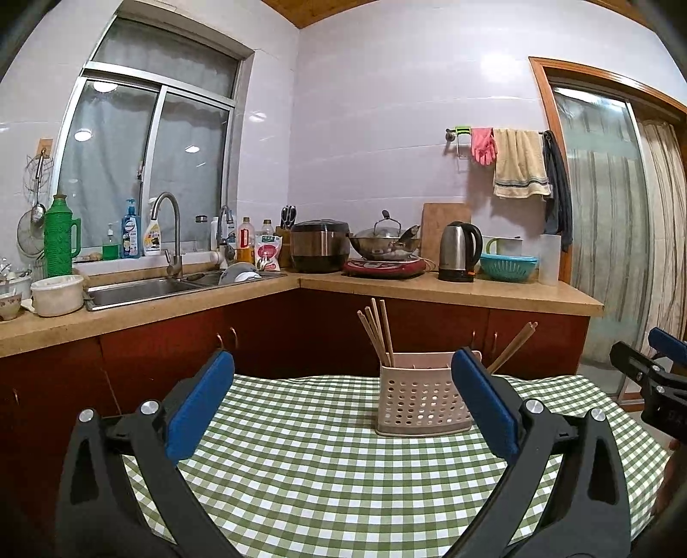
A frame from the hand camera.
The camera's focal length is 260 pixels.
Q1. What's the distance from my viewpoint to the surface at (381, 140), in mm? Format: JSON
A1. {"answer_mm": 1387}

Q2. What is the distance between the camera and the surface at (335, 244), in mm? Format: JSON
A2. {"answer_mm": 1199}

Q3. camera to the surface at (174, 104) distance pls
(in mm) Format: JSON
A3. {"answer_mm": 1067}

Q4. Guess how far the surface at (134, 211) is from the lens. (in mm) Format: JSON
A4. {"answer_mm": 893}

